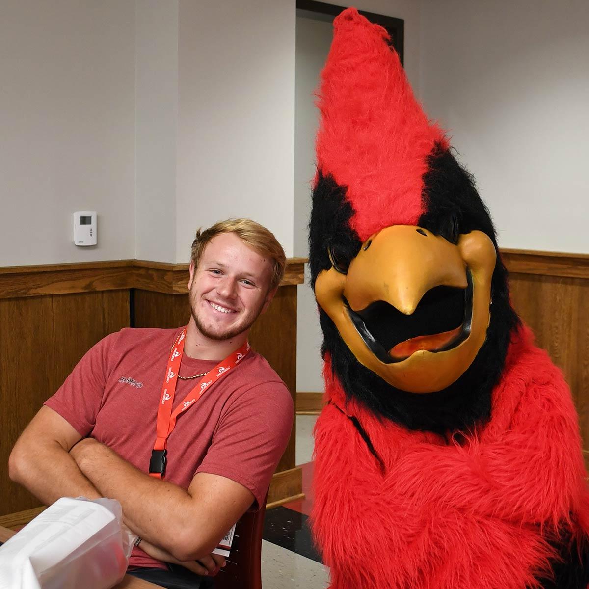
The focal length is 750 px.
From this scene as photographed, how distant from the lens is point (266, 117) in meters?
2.92

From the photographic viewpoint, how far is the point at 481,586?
1.20 meters

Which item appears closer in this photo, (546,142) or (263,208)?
(263,208)

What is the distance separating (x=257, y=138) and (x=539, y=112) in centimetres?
145

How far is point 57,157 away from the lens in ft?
8.61

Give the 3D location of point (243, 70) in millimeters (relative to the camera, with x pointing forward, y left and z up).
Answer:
(2822, 190, 837)

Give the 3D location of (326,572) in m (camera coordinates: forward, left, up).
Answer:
(2.49, -0.11, -0.92)

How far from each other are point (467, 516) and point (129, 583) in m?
0.54

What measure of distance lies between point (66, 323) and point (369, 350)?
165cm

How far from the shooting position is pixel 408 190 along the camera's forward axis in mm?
1345

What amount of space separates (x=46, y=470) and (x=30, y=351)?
1.24 meters

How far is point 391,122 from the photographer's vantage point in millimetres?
1402

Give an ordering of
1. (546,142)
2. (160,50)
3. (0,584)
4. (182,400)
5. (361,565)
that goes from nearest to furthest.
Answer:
(0,584)
(361,565)
(182,400)
(160,50)
(546,142)

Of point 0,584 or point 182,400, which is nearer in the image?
point 0,584

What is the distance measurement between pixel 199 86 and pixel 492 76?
168cm

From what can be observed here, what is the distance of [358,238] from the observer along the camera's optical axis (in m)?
1.36

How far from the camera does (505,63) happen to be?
11.9 feet

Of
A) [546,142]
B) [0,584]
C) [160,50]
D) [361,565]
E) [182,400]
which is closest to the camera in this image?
[0,584]

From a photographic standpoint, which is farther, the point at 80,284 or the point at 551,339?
the point at 551,339

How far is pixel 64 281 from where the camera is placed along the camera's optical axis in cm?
267

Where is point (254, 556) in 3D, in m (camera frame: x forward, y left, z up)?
(1.48, 0.08, -0.51)

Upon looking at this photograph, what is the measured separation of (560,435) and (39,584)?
86 cm

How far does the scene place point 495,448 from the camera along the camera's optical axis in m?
1.28
